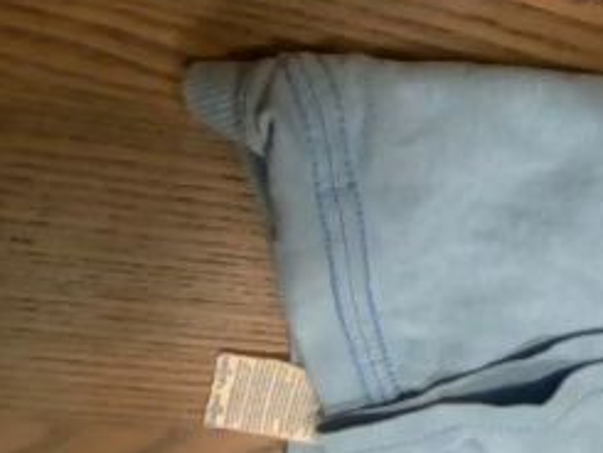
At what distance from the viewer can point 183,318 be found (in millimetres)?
208

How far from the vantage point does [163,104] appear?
0.595 ft

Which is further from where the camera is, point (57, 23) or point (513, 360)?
point (513, 360)

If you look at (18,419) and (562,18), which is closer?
(562,18)

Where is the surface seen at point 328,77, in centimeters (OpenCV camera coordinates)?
(0.6, -3.0, 16.5)

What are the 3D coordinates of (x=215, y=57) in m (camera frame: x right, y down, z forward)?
(-0.018, -0.036, 0.178)

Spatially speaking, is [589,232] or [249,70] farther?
[589,232]

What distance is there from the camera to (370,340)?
205 millimetres

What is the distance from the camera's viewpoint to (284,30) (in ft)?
0.579

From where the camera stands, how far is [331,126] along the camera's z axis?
0.548 ft

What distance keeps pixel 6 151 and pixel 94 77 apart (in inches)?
1.03

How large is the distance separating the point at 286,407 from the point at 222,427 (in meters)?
0.019

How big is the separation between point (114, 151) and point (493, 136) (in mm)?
85

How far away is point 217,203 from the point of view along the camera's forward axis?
194mm

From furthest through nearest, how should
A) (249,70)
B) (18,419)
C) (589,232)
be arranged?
1. (18,419)
2. (589,232)
3. (249,70)

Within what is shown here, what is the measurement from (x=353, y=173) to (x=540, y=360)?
3.14 inches

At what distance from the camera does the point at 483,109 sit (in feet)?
0.583

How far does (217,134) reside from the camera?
185 mm

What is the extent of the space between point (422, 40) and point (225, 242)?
0.220 feet

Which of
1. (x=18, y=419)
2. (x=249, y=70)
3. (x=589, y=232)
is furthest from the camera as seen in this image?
(x=18, y=419)

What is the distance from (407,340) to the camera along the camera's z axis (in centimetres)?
20.6

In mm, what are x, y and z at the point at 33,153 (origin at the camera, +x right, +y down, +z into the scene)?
(-58, -15, 184)
